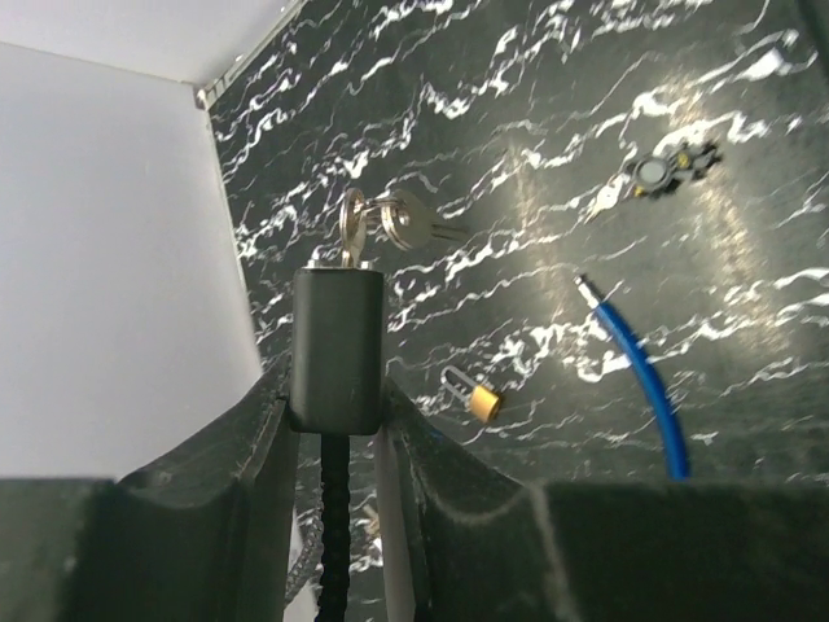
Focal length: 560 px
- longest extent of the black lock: 0.03 metres.
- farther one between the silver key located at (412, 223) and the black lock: The silver key.
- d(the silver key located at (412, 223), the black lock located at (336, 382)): 0.53 metres.
